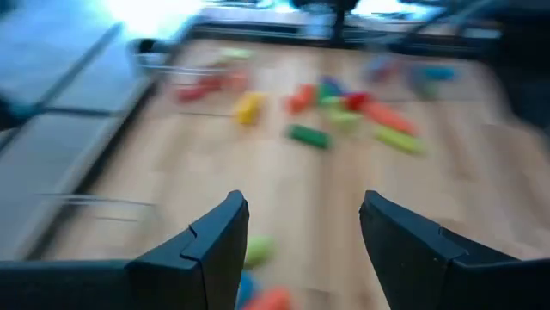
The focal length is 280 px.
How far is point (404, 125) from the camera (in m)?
0.475
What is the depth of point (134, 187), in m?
0.409
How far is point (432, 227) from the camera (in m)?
0.073
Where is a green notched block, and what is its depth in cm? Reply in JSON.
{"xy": [302, 133], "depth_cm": 46.6}
